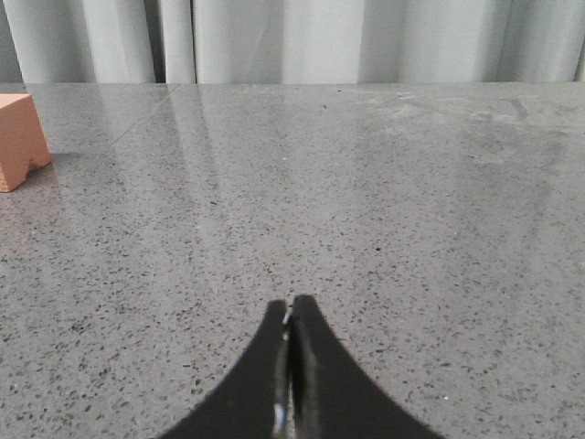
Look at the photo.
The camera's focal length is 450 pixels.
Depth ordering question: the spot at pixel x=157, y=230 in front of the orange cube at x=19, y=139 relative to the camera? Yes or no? yes
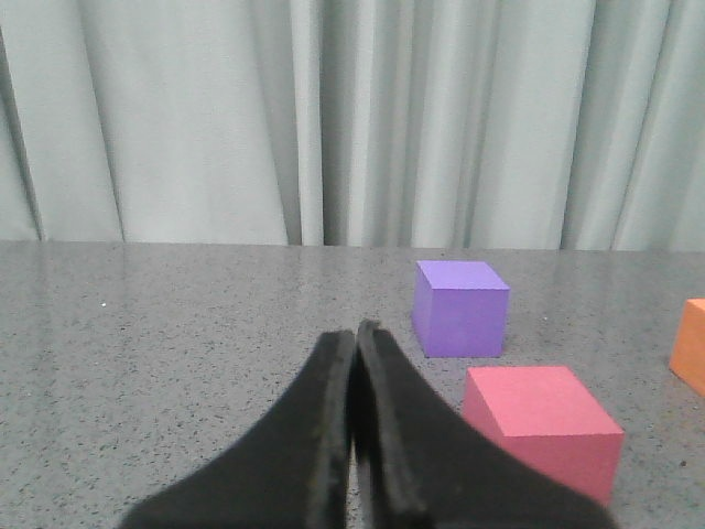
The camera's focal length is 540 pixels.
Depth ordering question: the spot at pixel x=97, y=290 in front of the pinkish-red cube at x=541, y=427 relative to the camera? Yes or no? no
